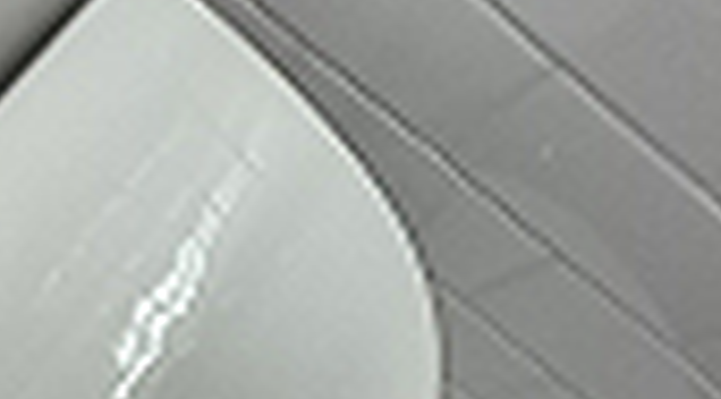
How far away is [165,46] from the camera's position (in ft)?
0.896

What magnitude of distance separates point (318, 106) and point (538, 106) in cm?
10.6

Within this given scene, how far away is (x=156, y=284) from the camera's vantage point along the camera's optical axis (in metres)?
0.235

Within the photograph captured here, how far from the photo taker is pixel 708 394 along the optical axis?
393 mm

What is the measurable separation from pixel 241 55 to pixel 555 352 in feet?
0.800

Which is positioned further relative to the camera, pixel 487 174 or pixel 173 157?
pixel 487 174

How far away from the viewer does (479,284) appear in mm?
411

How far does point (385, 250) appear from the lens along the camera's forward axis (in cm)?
28.8

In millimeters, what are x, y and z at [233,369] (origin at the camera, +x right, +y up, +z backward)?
(-41, -54, -237)

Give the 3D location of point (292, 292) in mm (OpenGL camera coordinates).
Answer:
(-23, -32, -260)

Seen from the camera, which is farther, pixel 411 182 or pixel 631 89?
pixel 411 182

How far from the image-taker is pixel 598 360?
1.356 ft

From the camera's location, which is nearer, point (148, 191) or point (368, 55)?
point (148, 191)

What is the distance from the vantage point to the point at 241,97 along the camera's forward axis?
11.06 inches

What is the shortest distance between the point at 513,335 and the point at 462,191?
0.355 feet

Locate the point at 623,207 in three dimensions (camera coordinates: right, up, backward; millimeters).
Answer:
(109, -4, -332)

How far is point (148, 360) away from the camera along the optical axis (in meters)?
0.223

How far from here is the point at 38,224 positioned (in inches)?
8.76

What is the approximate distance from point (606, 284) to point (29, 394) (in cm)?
26.6

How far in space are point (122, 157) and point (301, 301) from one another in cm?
7.7

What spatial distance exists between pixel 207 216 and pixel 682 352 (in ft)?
0.819
